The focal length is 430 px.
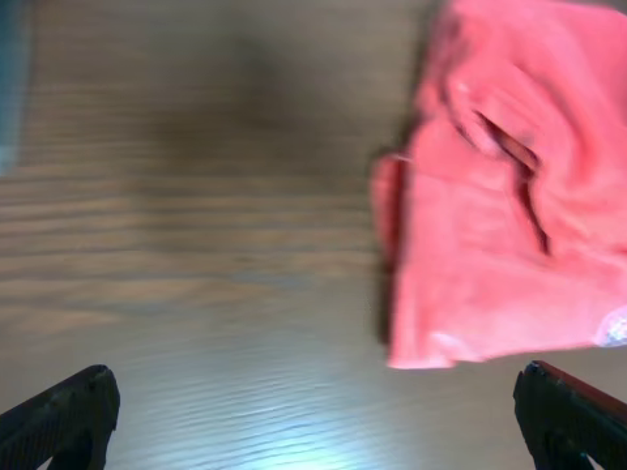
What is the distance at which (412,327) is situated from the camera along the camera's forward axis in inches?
9.48

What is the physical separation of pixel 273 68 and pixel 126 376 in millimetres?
206

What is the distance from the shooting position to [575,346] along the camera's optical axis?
0.942ft

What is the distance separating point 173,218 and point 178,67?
9.5 centimetres

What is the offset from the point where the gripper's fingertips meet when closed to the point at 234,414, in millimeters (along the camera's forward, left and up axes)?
(149, 46, -70)

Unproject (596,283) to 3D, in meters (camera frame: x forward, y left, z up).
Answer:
(0.261, -0.177, -0.031)

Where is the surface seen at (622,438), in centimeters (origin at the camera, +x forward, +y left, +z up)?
(6.4, -4.7, -3.1)

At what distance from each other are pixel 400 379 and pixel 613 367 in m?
0.157

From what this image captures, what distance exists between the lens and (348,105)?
0.280 m

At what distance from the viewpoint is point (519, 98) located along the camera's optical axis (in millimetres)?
241

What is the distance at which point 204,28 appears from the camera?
0.269 meters

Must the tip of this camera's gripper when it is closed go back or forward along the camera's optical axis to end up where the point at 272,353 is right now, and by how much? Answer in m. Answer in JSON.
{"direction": "forward", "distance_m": 0.157}

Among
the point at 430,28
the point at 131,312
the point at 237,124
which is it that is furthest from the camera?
the point at 430,28

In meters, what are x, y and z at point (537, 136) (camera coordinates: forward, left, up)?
(0.235, -0.125, 0.055)

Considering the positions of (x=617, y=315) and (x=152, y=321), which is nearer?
(x=152, y=321)

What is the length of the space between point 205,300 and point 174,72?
5.57 inches

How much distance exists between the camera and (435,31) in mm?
298

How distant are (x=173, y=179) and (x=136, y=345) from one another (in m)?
0.098

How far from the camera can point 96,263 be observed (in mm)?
241

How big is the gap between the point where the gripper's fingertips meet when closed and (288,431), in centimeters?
17.4

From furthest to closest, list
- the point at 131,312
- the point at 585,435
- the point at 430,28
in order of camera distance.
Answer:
the point at 430,28
the point at 131,312
the point at 585,435

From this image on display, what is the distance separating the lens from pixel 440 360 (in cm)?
24.9

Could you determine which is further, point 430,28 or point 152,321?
point 430,28

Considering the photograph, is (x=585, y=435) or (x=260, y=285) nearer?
(x=585, y=435)

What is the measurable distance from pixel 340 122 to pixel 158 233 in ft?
0.437

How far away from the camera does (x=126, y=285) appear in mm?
242

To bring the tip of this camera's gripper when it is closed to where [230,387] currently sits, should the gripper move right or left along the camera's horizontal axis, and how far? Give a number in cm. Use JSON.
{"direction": "left", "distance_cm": 4.8}
